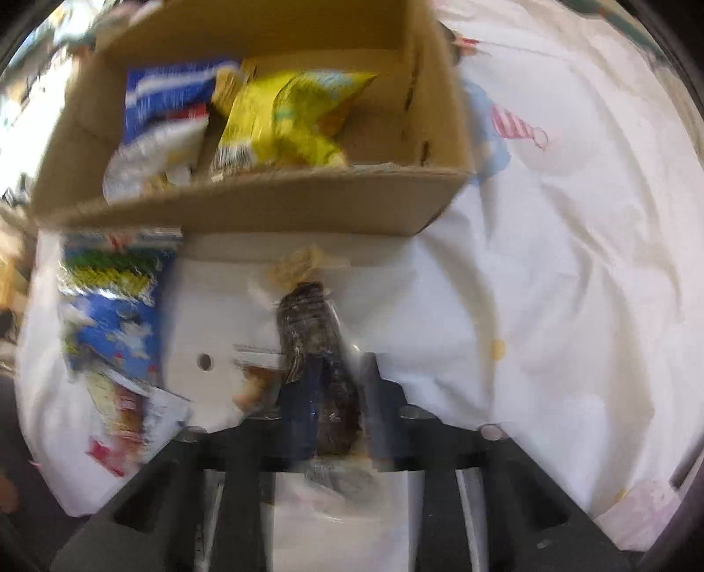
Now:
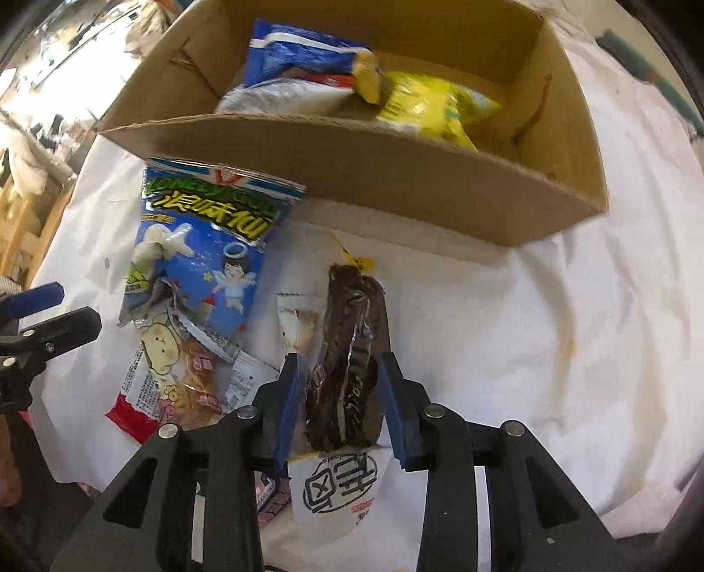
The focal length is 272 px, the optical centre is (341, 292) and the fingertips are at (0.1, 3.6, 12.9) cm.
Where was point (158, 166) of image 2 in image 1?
[68, 245]
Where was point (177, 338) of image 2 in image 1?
[110, 384]
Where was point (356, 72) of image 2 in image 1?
[215, 98]
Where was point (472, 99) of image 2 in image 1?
[323, 83]
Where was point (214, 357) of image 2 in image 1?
[136, 395]
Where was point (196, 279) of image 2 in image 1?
[103, 341]
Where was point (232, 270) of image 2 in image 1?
[128, 327]
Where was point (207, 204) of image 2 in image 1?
[98, 276]
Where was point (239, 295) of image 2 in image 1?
[139, 345]
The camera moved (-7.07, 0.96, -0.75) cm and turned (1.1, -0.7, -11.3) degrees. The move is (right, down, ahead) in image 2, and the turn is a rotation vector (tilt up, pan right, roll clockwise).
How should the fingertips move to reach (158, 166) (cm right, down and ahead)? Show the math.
Match in image 1: (68, 245)
Lens distortion: too large to triangulate
Depth ≈ 12.6 cm
Right of the camera ≈ -11.3 cm
Down from the camera ≈ -7.8 cm
From the fingertips = (right, down, depth) − fingertips = (-11.3, -7.8, 12.6) − (0.1, 3.6, 12.9) = (-11.4, -11.4, -0.3) cm
Between the fingers? no
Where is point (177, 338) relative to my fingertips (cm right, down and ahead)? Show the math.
Match in image 1: (110, 384)
Lens distortion: too large to triangulate
Depth ≈ 13.2 cm
Right of the camera ≈ -9.2 cm
Down from the camera ≈ 2.6 cm
From the fingertips = (right, down, depth) − fingertips = (-9.2, 2.6, 13.2) − (0.1, 3.6, 12.9) = (-9.3, -1.0, 0.3) cm
Between the fingers? no
